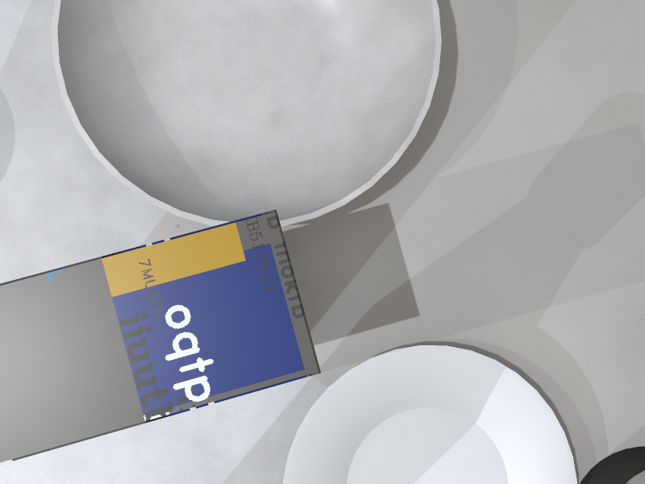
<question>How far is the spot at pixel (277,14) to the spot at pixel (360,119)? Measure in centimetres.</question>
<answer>7.5 cm.</answer>
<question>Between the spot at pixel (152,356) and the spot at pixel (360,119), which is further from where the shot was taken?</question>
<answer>The spot at pixel (360,119).</answer>
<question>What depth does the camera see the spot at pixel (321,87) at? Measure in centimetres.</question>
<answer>44.9 cm.</answer>
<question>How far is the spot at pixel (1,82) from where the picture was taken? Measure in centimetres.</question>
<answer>44.3 cm.</answer>
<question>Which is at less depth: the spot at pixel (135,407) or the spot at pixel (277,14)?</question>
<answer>The spot at pixel (135,407).</answer>
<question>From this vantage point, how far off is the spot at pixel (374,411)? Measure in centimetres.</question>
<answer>43.8 cm.</answer>
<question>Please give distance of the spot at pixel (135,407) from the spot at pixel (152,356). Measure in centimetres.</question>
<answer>1.9 cm.</answer>
